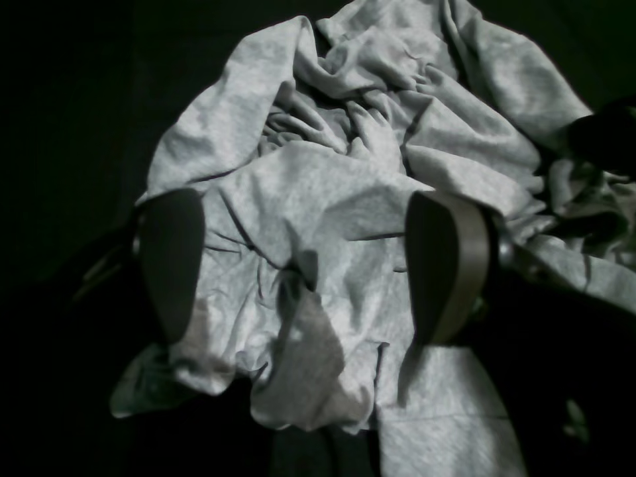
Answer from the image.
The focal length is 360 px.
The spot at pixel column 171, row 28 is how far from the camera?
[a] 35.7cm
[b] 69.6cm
[a] 35.7cm
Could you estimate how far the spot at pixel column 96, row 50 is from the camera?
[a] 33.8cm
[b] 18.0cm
[a] 33.8cm
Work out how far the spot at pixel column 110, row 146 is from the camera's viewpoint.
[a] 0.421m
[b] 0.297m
[b] 0.297m
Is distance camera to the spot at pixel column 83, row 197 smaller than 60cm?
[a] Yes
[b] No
[a] Yes
